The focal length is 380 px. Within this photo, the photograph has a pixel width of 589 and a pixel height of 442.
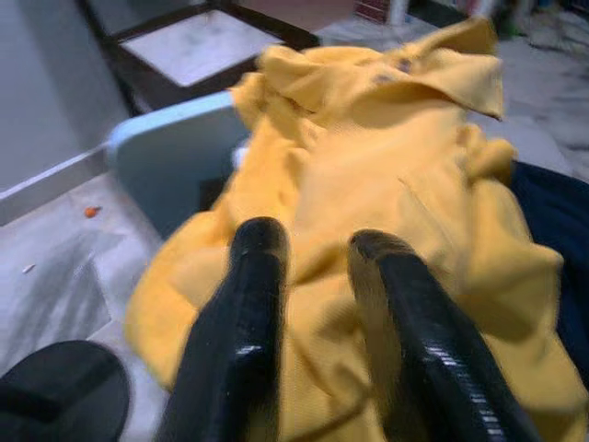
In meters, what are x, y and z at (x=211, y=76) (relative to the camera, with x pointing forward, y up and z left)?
(0.749, 0.291, 0.172)

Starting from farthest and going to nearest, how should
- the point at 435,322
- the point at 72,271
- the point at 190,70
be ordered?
the point at 72,271
the point at 190,70
the point at 435,322

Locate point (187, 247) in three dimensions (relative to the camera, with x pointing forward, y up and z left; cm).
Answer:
(28.4, -2.0, 8.3)

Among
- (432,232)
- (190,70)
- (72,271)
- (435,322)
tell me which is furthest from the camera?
(72,271)

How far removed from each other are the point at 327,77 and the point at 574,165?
1247 millimetres

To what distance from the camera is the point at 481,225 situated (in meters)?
0.172

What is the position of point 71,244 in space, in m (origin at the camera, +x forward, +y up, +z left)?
(1.014, -0.063, 0.615)

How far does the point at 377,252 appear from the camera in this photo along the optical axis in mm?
83

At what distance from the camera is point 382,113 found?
0.737 feet

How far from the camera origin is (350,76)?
0.947 ft

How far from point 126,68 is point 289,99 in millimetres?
616

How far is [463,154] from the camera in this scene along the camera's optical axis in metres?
0.196

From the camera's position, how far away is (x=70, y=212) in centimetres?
107.5

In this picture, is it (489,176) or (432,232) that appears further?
(489,176)

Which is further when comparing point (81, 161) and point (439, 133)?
point (81, 161)

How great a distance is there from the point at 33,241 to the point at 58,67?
468 mm

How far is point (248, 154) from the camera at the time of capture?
32.5 cm

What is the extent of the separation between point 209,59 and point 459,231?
784mm

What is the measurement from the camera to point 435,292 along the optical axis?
66 mm

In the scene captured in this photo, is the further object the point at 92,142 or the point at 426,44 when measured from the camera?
the point at 92,142

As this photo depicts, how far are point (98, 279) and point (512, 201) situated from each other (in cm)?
99.8

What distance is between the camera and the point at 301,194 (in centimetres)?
21.9

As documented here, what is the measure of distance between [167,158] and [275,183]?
0.130 metres
